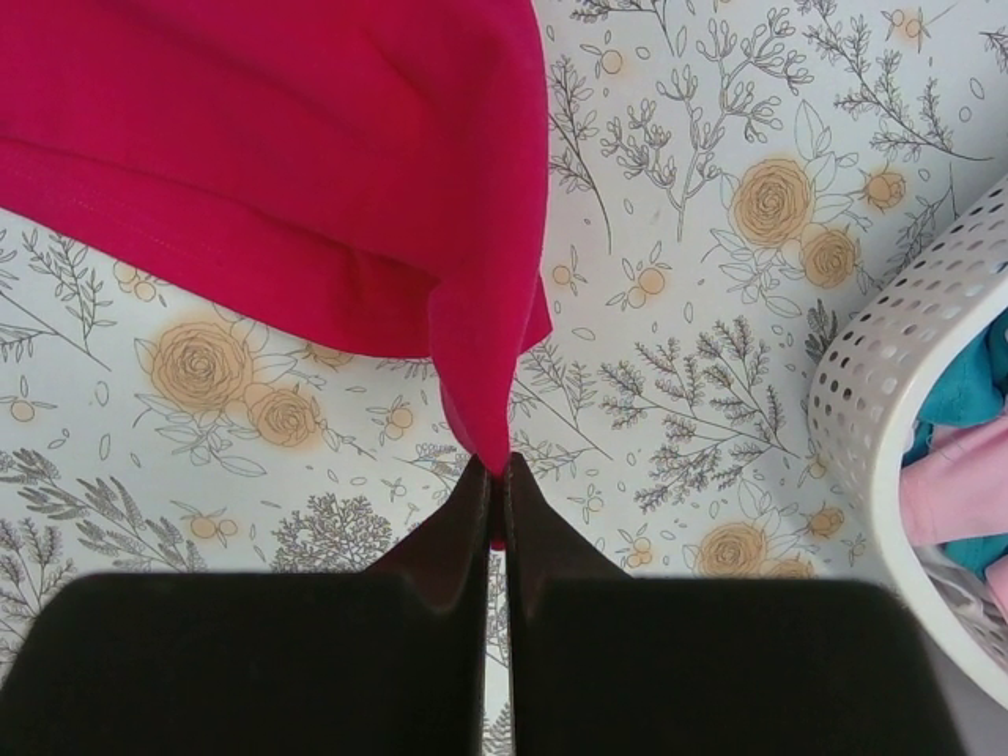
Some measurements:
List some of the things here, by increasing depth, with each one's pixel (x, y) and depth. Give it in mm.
- teal cloth: [966, 396], 242 mm
- white laundry basket: [871, 383], 247 mm
- pink cloth: [942, 437], 262 mm
- pink cloth: [959, 490], 263 mm
- teal cloth: [923, 432], 267 mm
- teal cloth: [977, 555], 297 mm

